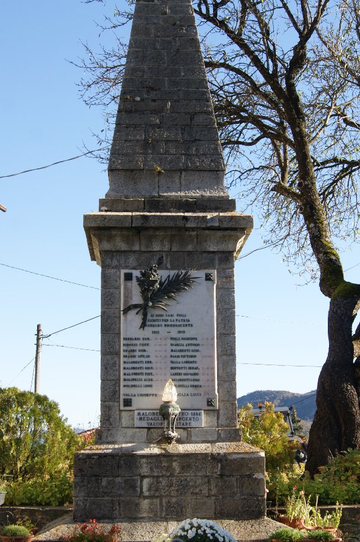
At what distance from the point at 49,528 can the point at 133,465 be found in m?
1.00

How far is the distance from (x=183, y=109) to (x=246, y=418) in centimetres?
599

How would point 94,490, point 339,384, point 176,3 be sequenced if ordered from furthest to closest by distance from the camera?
1. point 339,384
2. point 176,3
3. point 94,490

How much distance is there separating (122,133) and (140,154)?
30 centimetres

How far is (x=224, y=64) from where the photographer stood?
15.8 metres

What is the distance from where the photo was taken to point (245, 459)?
8.09 m

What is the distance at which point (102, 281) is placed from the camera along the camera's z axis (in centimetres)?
862

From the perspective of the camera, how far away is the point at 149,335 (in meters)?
8.50

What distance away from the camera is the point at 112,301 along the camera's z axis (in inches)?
337

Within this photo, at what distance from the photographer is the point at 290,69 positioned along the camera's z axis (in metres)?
15.0

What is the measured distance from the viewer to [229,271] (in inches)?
344

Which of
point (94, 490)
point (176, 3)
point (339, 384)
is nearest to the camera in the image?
point (94, 490)

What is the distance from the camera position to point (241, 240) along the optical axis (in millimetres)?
9019

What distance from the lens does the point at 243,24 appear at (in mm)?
15427

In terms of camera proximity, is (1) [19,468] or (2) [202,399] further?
(1) [19,468]

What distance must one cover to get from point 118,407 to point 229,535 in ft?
6.98

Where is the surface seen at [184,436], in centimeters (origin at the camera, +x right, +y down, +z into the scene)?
(5, 166, 835)

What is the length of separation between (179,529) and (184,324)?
2514 mm

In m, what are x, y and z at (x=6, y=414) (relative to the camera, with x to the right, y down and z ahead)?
(-2.29, 1.89, 10.97)

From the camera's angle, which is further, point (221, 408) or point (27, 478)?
point (27, 478)

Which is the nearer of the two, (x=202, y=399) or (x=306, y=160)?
(x=202, y=399)

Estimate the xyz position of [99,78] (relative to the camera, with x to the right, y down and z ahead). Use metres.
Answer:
(-1.56, -3.74, 16.26)

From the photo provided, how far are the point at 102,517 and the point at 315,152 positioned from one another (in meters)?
10.0
